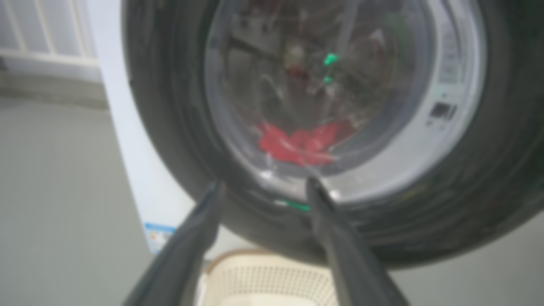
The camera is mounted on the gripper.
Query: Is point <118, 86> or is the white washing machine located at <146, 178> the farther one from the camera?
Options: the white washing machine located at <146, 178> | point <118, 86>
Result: the white washing machine located at <146, 178>
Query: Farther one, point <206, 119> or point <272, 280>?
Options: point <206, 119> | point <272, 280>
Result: point <272, 280>
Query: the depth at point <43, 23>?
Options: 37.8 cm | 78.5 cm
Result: 78.5 cm
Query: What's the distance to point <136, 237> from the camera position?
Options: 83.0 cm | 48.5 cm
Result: 48.5 cm
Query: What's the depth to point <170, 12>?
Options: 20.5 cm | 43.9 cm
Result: 20.5 cm
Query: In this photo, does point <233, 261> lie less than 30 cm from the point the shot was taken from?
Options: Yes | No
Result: No
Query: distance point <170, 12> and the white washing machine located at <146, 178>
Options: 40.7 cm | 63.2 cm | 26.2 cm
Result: 26.2 cm
